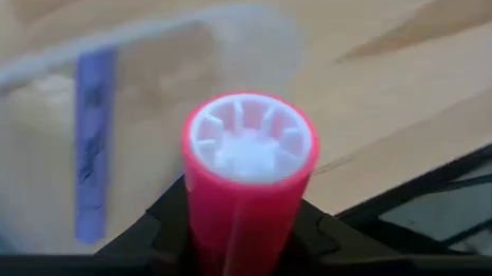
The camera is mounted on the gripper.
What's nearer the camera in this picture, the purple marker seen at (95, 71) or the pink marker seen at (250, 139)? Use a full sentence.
Of the purple marker seen at (95, 71) and the pink marker seen at (250, 139), the camera is closer to the pink marker.
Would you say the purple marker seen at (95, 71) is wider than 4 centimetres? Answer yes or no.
no
